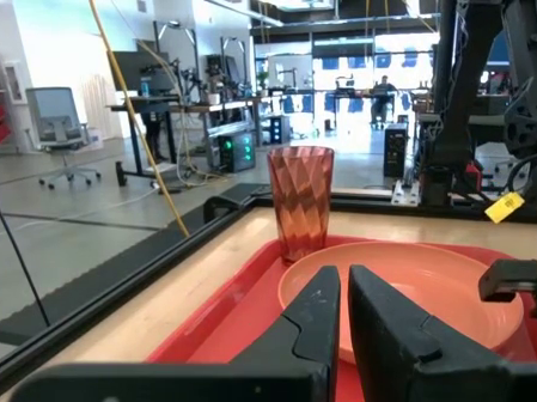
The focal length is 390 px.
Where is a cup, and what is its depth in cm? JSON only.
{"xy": [299, 163], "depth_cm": 48.1}
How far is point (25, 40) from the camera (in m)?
4.559
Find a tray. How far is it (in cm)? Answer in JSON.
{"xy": [235, 316], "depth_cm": 42.6}
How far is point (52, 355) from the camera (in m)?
0.369
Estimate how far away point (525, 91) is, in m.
0.372
